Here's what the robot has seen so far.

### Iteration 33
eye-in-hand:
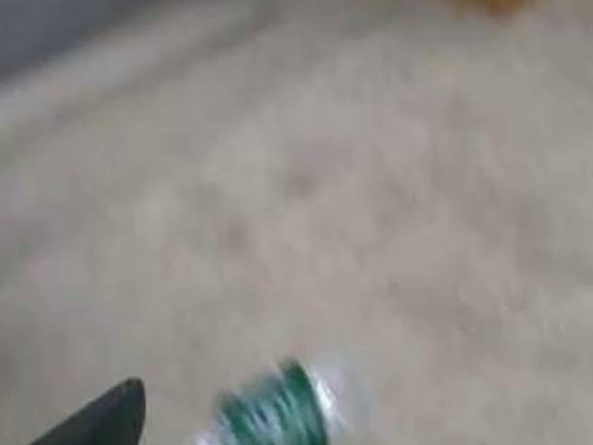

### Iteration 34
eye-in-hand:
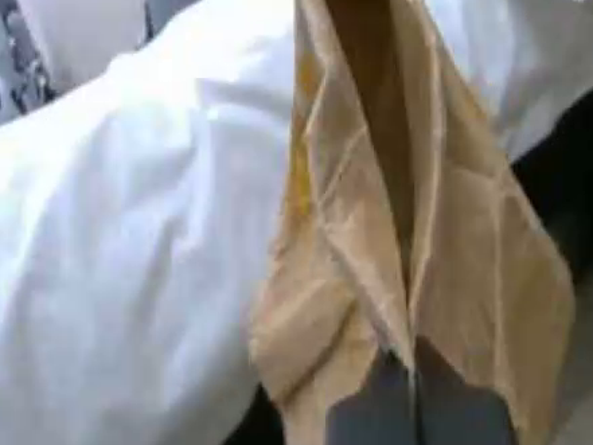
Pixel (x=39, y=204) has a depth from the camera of 543 mm.
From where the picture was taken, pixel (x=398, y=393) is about 116 mm away.
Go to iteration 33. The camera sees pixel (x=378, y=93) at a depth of 876 mm.
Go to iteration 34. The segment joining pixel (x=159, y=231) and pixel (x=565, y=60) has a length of 554 mm.
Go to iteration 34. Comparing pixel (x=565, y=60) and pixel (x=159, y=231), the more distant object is pixel (x=565, y=60).
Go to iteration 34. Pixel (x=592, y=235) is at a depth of 1316 mm.
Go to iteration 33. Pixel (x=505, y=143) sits 774 mm from the camera.
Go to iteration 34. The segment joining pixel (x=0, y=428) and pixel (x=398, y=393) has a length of 457 mm.
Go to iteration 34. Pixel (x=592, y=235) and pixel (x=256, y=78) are 935 mm apart.
